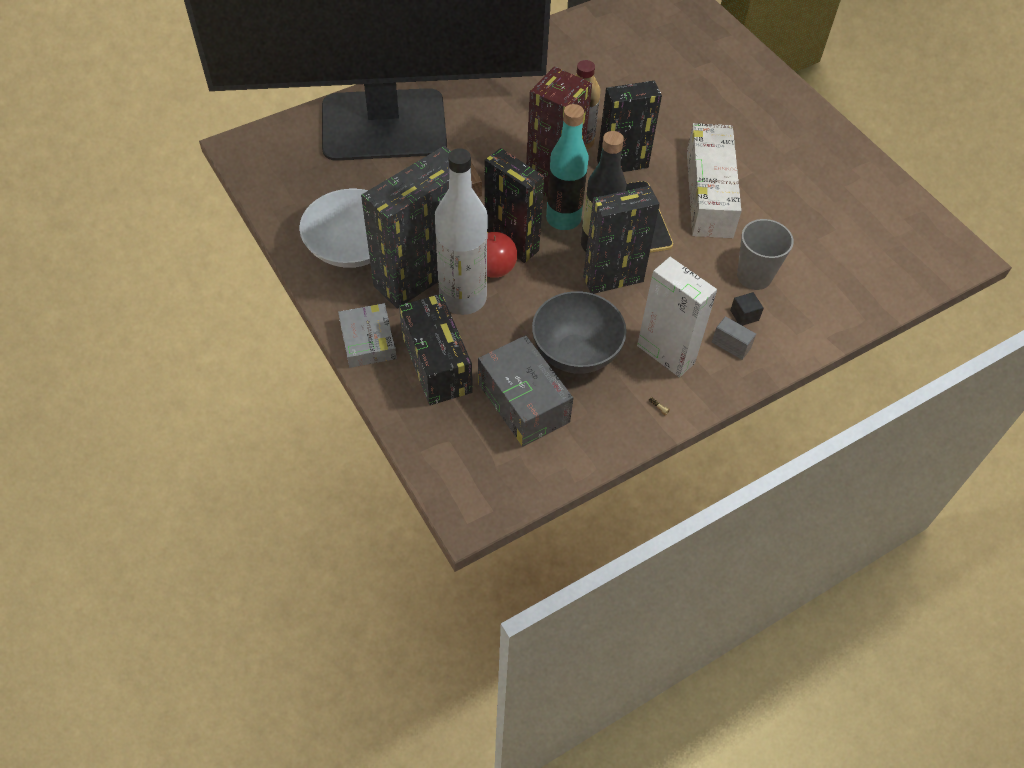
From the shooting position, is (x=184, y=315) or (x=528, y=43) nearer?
(x=528, y=43)

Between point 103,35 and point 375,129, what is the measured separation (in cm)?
169.5

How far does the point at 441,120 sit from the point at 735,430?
1.004m

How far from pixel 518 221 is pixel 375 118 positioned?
1.346 ft

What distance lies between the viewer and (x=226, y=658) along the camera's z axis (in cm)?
202.4

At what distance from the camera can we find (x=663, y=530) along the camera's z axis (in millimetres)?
2203

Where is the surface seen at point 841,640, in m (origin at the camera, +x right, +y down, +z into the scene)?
(0.670, 0.521, 2.076)

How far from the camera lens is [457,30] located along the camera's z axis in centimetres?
168.7

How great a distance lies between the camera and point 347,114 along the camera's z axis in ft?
6.052

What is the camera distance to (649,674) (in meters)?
1.810

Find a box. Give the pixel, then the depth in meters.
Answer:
[406,227], 1.487 meters

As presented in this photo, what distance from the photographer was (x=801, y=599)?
6.742ft

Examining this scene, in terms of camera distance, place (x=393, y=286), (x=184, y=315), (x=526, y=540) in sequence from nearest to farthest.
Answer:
(x=393, y=286), (x=526, y=540), (x=184, y=315)

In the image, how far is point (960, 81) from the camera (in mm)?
3051

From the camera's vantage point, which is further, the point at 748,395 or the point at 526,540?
the point at 526,540

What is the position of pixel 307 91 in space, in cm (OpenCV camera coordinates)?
(-59.2, -84.6, 295.5)

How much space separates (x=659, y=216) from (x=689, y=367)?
0.309 meters

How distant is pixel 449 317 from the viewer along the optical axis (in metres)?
1.508
